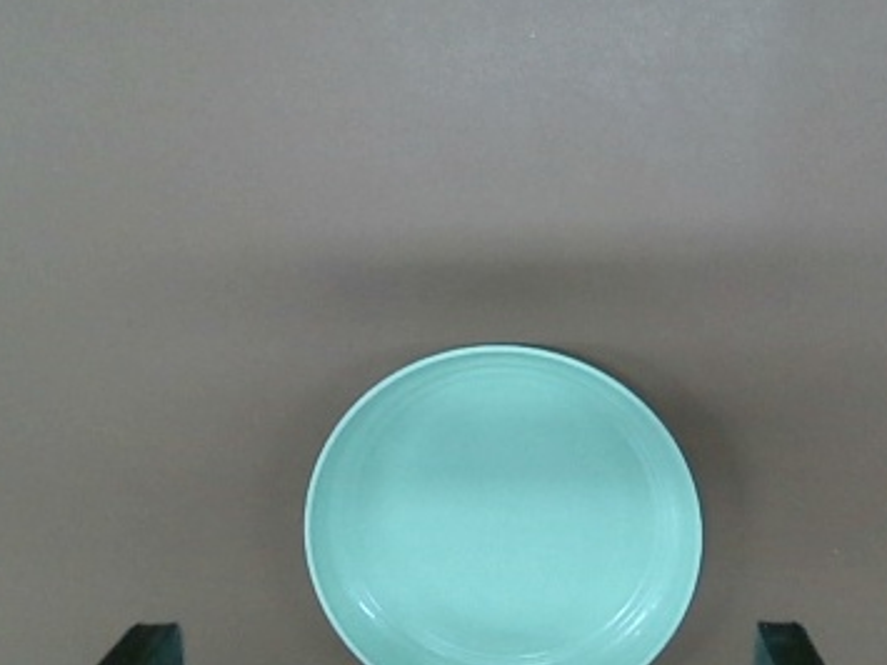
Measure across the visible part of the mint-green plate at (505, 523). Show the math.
True size ≈ 19.7 cm
Edge pixels: (306, 532), (700, 532)
Size in pixels = 700 - 306 = 394 px
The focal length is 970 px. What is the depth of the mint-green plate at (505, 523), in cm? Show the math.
Distance from the camera = focal length * true size / size in pixels = 970 * 19.7 / 394 = 48.5 cm
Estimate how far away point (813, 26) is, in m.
0.459
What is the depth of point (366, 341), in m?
0.494
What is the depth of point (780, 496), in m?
0.497
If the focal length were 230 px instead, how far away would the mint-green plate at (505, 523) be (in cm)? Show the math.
Distance from the camera = focal length * true size / size in pixels = 230 * 19.7 / 394 = 11.5 cm
